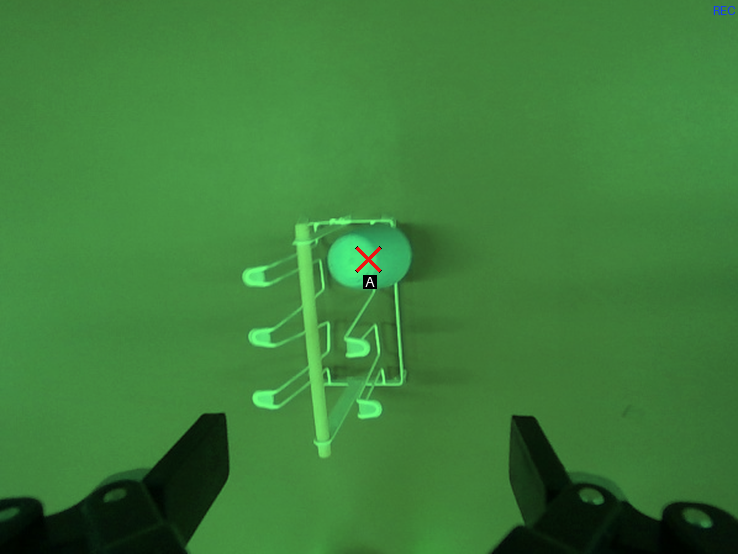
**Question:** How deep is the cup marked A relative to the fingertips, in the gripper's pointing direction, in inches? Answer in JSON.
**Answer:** {"result_in": 12.6}

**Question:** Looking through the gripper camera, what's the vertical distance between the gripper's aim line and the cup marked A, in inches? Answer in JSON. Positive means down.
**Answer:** {"down_in": -1.5}

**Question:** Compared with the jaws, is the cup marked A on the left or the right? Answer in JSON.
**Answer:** {"result": "left"}

